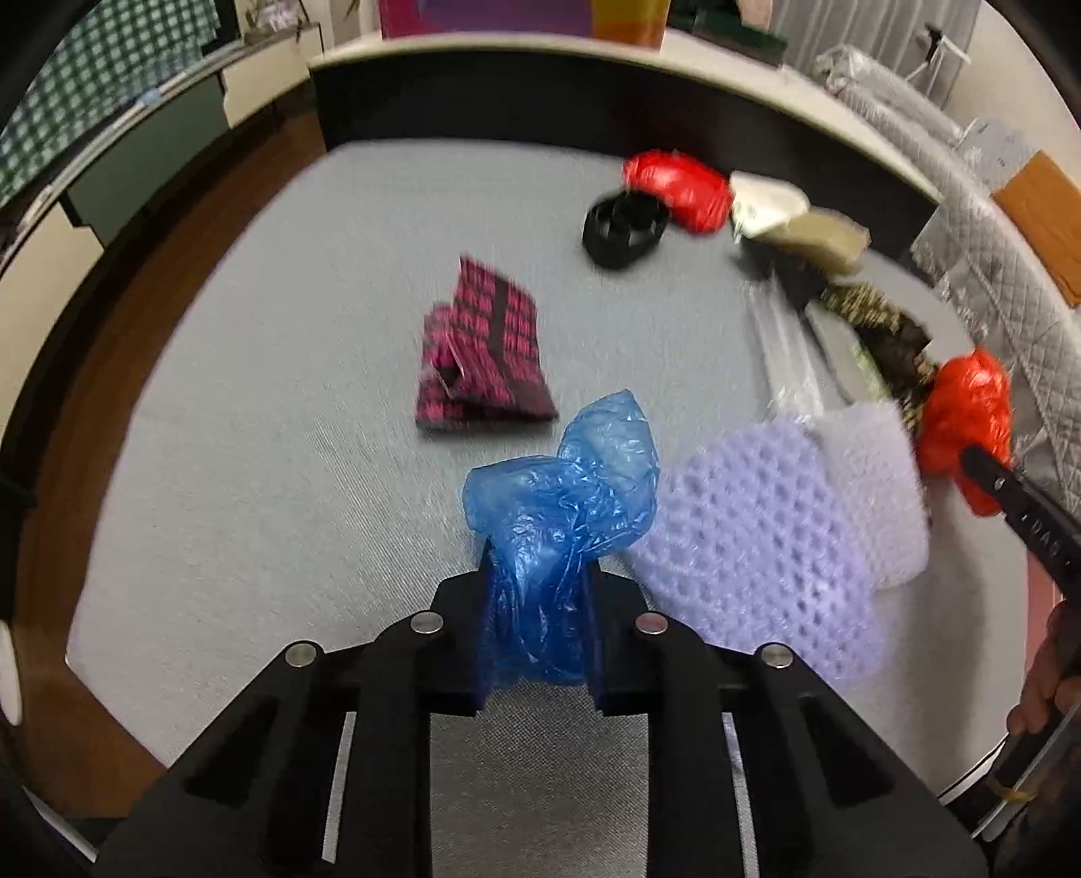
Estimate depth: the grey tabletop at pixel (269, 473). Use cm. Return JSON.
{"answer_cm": 15.4}
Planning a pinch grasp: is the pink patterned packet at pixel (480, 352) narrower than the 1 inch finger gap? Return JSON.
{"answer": false}
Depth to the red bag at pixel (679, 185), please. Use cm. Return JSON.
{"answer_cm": 23.0}
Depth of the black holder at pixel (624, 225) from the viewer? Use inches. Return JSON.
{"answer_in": 8.1}
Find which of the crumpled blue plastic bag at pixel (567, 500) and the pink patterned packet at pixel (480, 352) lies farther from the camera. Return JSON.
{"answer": "pink patterned packet"}
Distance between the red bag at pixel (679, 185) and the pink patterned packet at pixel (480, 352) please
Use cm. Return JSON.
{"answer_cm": 19.3}
